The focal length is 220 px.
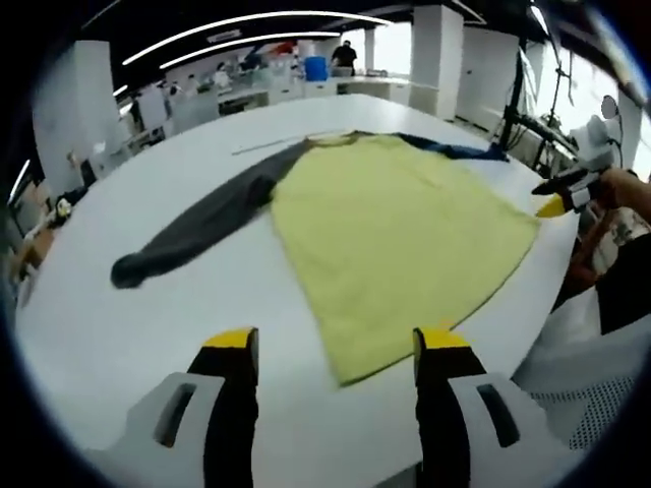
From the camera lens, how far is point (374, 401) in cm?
11.9

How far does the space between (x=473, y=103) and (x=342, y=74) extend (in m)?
2.912

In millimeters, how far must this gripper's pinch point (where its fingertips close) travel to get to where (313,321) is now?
48

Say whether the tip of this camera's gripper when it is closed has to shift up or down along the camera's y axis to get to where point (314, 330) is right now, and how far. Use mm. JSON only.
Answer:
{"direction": "down", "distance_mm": 23}

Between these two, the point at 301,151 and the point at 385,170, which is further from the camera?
the point at 301,151

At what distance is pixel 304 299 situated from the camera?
0.182 m

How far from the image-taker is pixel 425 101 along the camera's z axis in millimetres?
3253

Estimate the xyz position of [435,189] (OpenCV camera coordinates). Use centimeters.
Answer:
(15.6, -7.6, 29.9)

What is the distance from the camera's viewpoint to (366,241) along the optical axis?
22.7cm

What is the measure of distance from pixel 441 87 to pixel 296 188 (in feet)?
14.440

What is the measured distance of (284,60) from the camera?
14.196 feet

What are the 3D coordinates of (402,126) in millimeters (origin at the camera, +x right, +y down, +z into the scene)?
(198, -327, 546)

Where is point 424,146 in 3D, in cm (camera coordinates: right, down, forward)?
(19.7, -20.1, 41.2)

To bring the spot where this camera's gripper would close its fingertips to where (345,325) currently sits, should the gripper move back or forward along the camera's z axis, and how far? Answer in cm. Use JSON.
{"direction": "forward", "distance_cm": 3.9}

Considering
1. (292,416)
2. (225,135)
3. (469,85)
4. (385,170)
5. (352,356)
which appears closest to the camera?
(292,416)

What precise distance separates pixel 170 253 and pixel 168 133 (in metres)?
2.194

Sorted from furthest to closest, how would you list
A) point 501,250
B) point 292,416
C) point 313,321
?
point 501,250 > point 313,321 > point 292,416

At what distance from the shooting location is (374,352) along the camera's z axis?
0.480ft

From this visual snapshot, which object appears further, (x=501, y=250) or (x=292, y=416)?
(x=501, y=250)

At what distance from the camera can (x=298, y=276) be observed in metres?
0.200

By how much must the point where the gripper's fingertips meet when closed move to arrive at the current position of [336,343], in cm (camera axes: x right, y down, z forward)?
(0.4, 3.0, 2.9)

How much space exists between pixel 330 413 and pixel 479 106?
17.309ft

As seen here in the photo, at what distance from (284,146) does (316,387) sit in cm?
44.1

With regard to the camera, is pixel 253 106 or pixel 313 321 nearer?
pixel 313 321

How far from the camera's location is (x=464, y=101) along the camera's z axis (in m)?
3.440

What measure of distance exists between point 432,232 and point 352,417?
207 millimetres

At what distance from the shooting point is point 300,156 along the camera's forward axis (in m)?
0.376
